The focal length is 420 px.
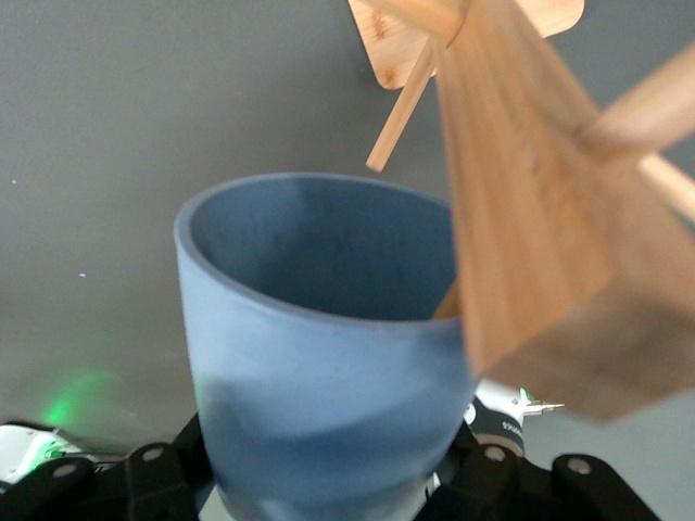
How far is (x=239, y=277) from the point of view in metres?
0.122

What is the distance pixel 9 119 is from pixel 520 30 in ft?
1.661

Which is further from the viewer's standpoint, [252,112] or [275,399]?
[252,112]

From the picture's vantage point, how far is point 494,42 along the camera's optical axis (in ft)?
0.332

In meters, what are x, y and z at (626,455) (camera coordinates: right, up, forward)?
(0.500, -0.351, 0.755)

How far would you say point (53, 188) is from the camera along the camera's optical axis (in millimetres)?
473

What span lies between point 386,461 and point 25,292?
0.716m

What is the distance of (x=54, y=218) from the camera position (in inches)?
19.94

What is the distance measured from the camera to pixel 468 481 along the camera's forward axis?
0.099 meters

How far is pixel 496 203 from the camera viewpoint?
0.072 metres

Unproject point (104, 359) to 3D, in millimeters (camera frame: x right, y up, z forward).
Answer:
(-429, -171, 728)

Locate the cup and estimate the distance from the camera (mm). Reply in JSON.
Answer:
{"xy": [314, 358], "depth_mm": 73}

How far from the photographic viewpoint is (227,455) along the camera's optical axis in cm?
10.1

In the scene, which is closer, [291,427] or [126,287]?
[291,427]

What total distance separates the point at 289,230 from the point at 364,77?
0.905 ft

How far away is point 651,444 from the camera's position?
2.368ft

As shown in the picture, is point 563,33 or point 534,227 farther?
point 563,33

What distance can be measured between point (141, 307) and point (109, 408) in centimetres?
39.5
